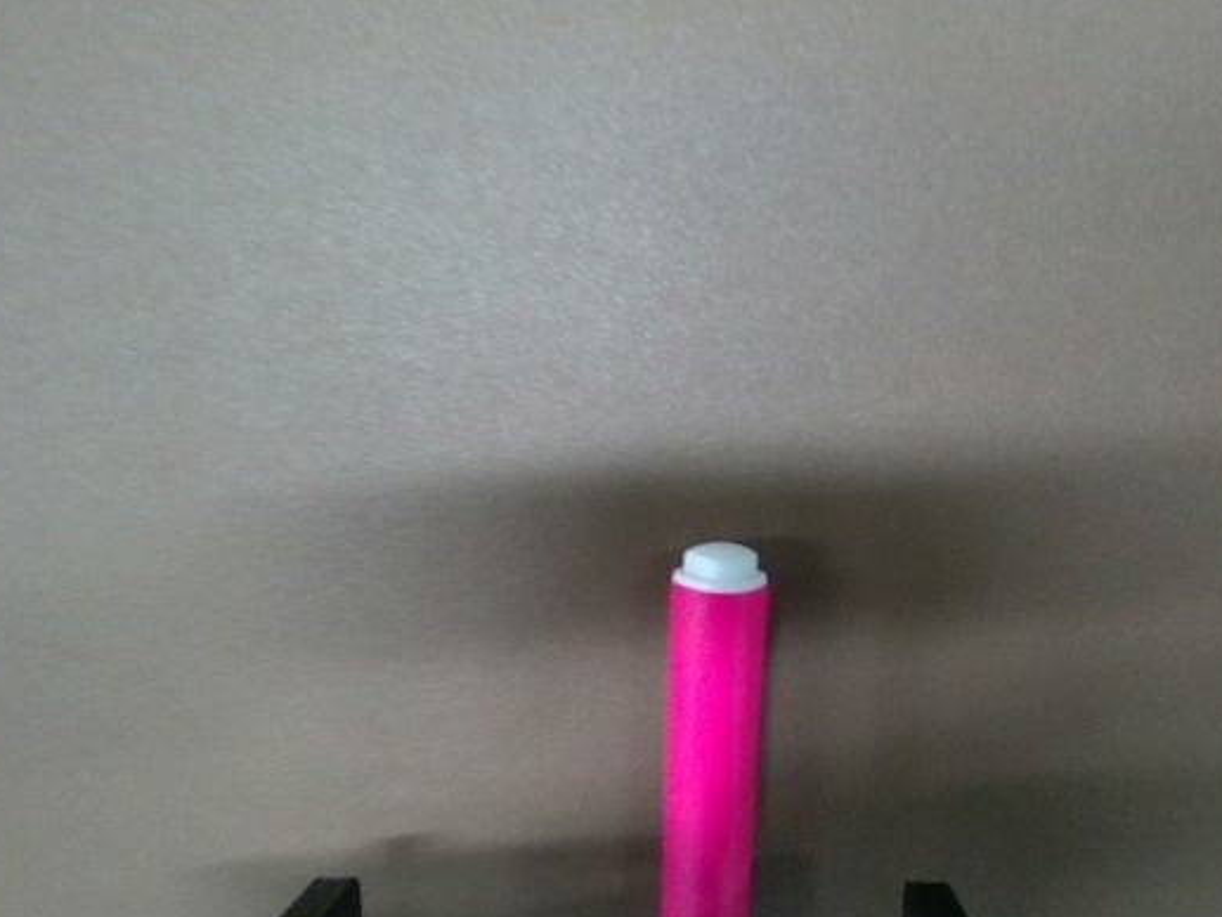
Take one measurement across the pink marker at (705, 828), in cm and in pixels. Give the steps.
True span ~ 1.5 cm
Edges: (665, 827), (752, 830)
Span in the image = sqrt((752 - 665)**2 + (830 - 827)**2) = 87 px
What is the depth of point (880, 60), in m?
0.14
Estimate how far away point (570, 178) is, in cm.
14.0
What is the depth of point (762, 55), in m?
0.14
